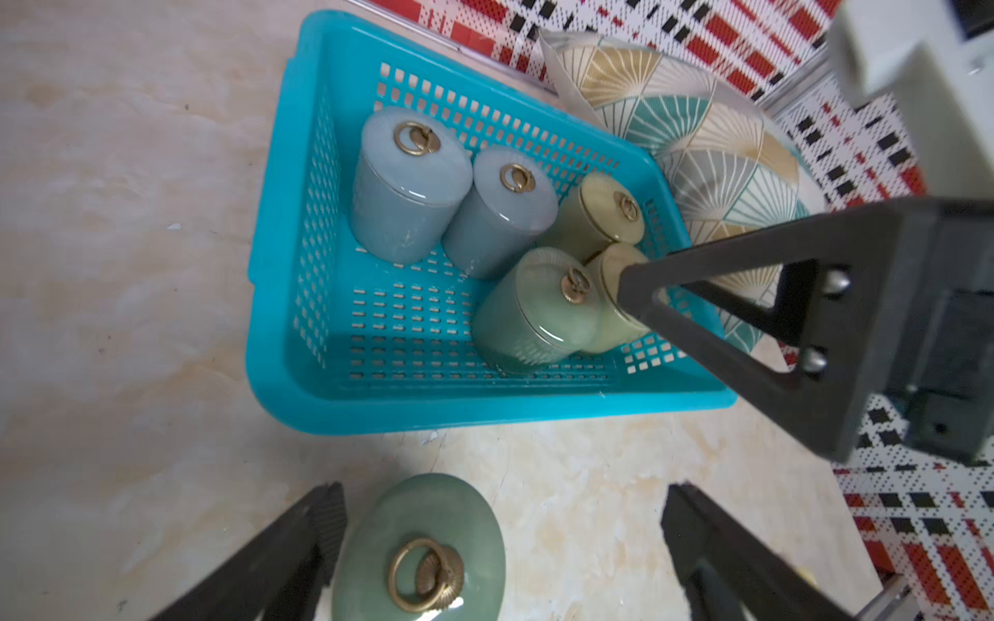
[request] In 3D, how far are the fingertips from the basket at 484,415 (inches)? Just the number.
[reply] 3.2
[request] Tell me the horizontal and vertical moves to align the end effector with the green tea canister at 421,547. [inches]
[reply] 1.4 left / 2.7 down
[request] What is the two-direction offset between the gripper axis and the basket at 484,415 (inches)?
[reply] 0.3 left / 1.5 down
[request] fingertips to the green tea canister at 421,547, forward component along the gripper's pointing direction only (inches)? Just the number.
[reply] 1.1
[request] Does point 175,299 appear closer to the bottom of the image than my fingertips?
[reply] no
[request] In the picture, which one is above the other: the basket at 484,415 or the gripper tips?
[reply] the basket at 484,415
